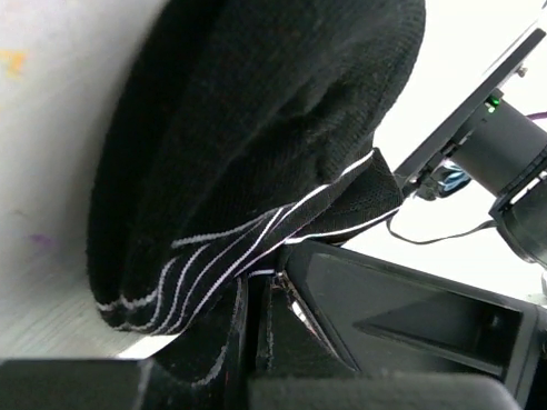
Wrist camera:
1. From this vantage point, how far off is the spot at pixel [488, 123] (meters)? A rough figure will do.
0.34m
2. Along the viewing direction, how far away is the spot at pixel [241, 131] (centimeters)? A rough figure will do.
5cm
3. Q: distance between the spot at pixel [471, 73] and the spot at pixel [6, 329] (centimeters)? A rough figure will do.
29cm
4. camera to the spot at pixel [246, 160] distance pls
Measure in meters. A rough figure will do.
0.06m
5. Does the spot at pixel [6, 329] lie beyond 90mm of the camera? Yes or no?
No
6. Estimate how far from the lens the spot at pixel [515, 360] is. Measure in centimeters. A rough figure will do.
14cm
